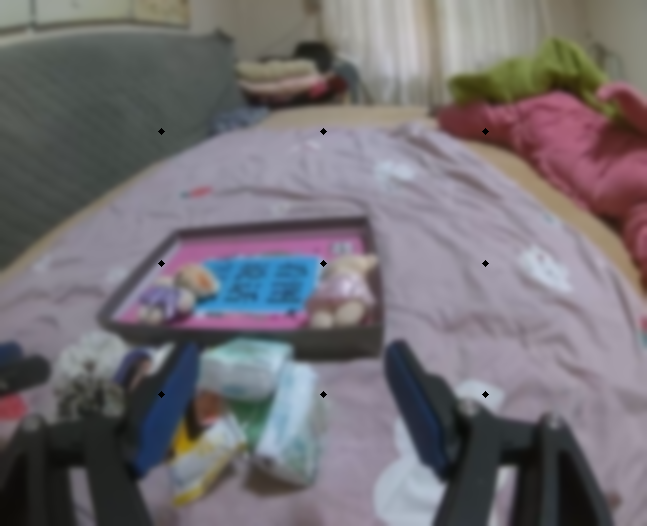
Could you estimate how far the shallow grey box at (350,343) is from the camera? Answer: 25.8cm
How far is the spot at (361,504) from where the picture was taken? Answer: 16.0cm
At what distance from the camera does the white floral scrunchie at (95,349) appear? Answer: 25.3cm
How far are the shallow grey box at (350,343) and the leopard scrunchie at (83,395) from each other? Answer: 22.9cm
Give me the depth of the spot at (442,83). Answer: 231.5cm
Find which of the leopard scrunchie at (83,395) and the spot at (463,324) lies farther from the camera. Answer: the spot at (463,324)
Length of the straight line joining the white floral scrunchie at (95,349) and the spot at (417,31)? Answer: 299.1cm
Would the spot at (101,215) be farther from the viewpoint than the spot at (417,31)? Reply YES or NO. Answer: NO
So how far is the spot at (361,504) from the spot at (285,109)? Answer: 188.3cm
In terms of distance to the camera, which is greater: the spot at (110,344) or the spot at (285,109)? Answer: the spot at (285,109)
